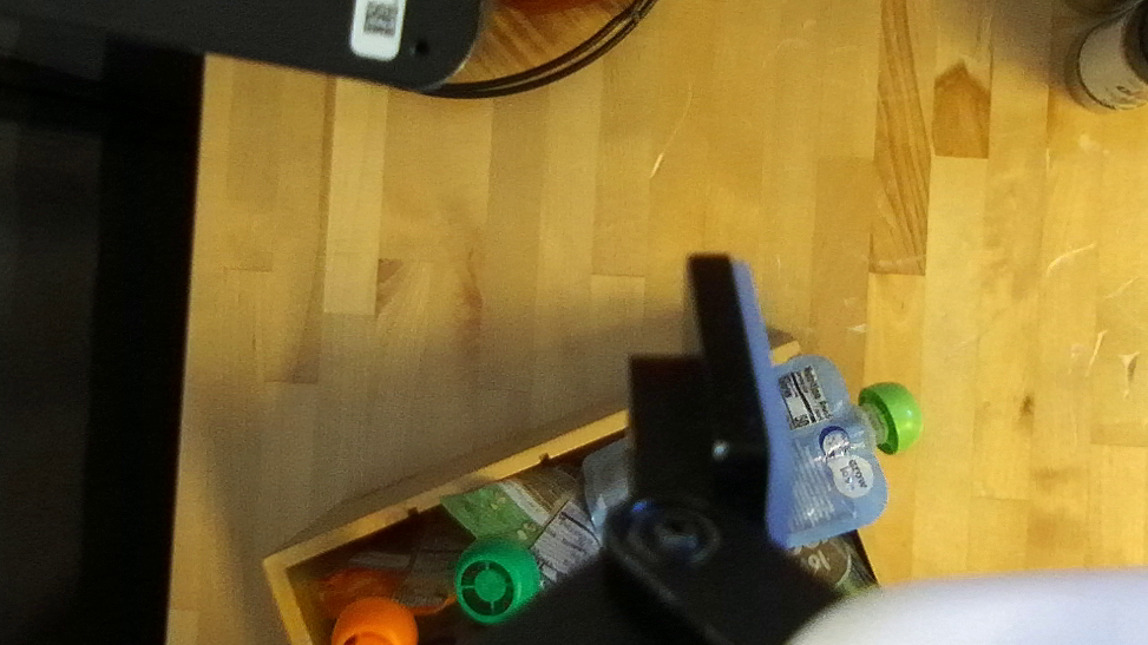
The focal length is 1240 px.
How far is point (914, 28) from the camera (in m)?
0.632
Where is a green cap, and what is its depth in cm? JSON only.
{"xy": [498, 576], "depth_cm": 48.5}
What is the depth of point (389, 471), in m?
0.650
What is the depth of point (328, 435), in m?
0.653
